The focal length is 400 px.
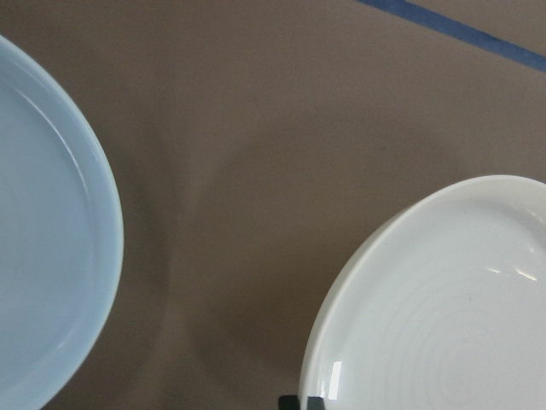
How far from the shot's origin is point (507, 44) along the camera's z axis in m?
0.226

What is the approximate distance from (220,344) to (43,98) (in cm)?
13.0

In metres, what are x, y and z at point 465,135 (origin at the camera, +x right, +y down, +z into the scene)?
(0.108, -0.043, 0.224)

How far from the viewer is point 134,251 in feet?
0.588

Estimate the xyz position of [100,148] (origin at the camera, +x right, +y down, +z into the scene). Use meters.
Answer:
(-0.069, -0.026, 0.160)

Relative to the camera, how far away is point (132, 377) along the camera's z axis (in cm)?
18.2

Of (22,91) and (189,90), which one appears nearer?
(22,91)

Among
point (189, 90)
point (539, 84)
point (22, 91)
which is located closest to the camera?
point (22, 91)

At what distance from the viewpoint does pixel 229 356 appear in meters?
0.194

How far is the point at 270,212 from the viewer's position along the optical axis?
0.642 ft

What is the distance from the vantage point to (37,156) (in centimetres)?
16.0

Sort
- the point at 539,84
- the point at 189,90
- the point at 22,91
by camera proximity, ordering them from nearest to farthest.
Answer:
the point at 22,91
the point at 189,90
the point at 539,84

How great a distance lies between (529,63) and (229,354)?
0.763ft

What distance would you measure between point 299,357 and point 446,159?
0.436 ft

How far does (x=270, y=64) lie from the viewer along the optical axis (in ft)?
0.626

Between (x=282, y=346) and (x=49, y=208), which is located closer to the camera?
(x=49, y=208)

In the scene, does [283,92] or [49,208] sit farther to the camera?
[283,92]

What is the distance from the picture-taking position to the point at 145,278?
0.596 ft

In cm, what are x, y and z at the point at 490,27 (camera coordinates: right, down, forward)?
(12.2, -10.3, 22.3)

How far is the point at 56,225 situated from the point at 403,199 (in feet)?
0.547

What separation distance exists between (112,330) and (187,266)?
0.043 m

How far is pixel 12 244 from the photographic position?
161 millimetres

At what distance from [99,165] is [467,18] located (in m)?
0.204
